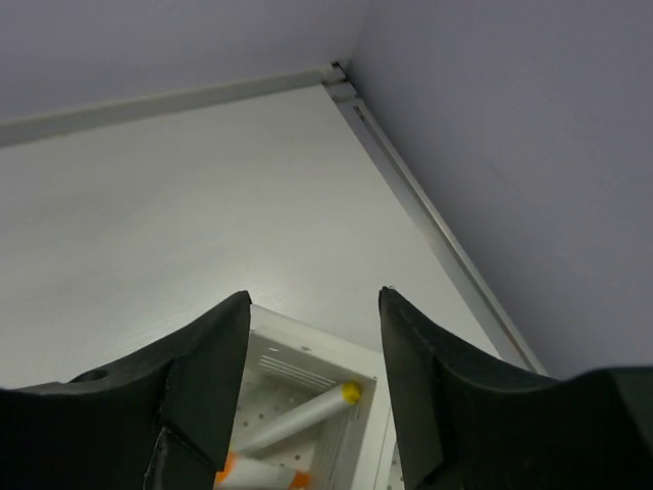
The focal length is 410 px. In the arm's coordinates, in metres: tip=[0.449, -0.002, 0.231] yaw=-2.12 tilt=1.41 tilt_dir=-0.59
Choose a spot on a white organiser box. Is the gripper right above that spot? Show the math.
White organiser box: pixel (298, 361)
Where the gripper would land: (281, 363)
Gap right in the image ~ 0.010 m
Gap up in the image ~ 0.001 m
Image right, in the arm's axes = (cos(yaw), sin(yaw)) = (cos(-2.12), sin(-2.12)) = (-0.522, -0.853)
Image up, in the arm's axes = (-sin(yaw), cos(yaw)) = (0.853, -0.522)
Move = gap right * image right + gap up * image up = 0.010 * (-0.522, -0.853) + 0.001 * (0.853, -0.522) = (-0.004, -0.009) m
New position = tip + move = (0.449, -0.002) + (-0.004, -0.009) = (0.445, -0.011) m
Distance to move = sqrt((-0.004)**2 + (-0.009)**2) = 0.010 m
Lined up (within 0.02 m)? 0.010 < 0.02, so yes
